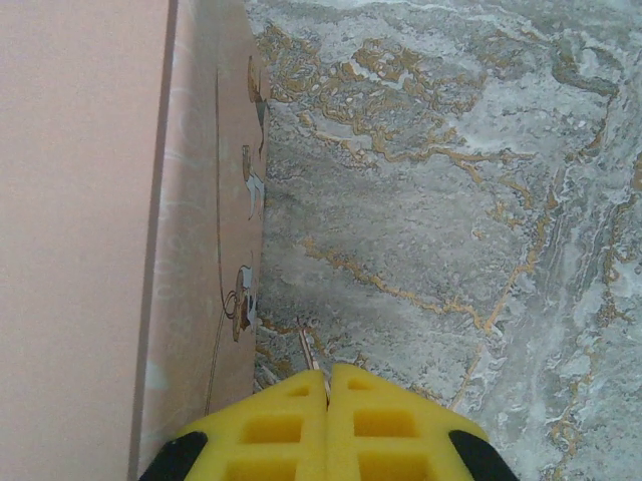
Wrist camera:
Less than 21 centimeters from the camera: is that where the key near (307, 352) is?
Yes.
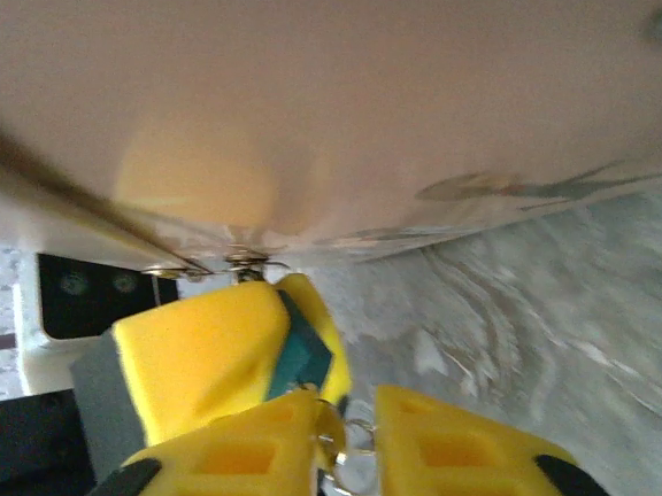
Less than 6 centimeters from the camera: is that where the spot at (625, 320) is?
No.
